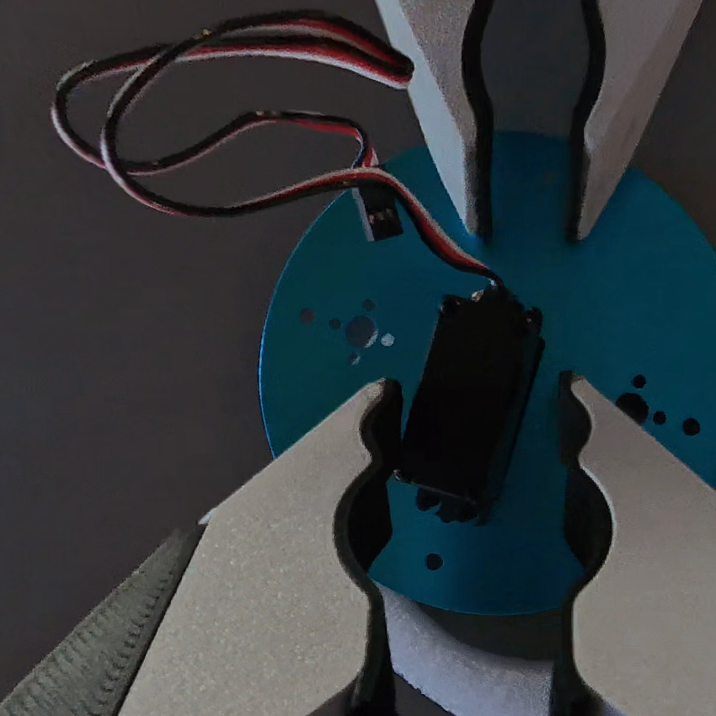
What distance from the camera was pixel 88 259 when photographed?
0.23 m

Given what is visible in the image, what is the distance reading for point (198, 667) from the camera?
7.5 centimetres

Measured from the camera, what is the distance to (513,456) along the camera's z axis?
0.16 metres

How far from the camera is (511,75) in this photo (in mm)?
194

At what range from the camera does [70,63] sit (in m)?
0.24

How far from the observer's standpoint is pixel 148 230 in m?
0.22

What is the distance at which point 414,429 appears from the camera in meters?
0.14

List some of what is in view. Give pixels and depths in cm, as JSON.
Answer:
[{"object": "blue round plate", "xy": [628, 302], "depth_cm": 16.0}, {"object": "black servo", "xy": [467, 407], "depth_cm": 13.6}]

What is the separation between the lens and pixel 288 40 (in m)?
0.14
